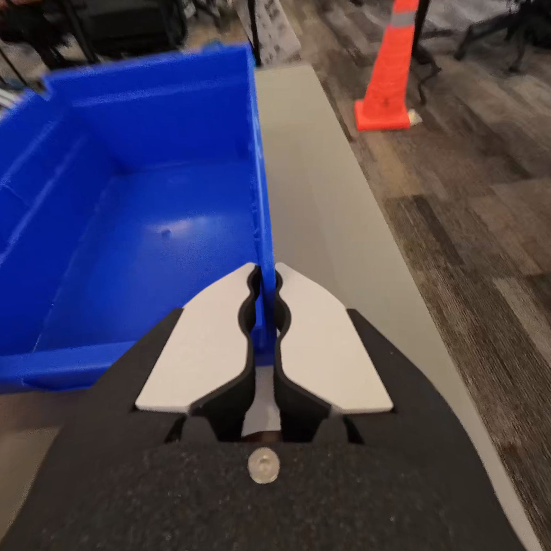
The camera's distance to the table @ x=319, y=211 comes out to 0.27 meters.
Relative to the camera, the spot at x=137, y=143 sits at a depth of 0.31 meters.
For the spot at x=304, y=56 versus the spot at x=140, y=342, the deeper object is the spot at x=304, y=56.
From where the picture was taken, the spot at x=425, y=84 is about 1.88 meters away.
